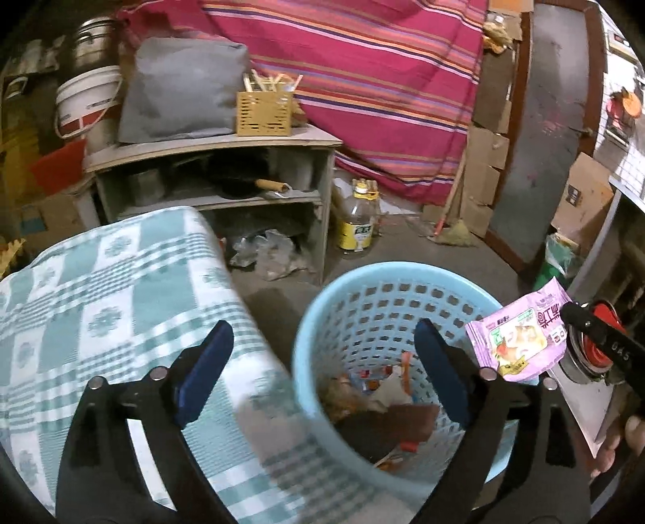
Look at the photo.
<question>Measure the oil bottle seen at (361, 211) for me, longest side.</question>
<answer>34.2cm</answer>
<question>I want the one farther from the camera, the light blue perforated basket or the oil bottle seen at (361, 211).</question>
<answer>the oil bottle</answer>
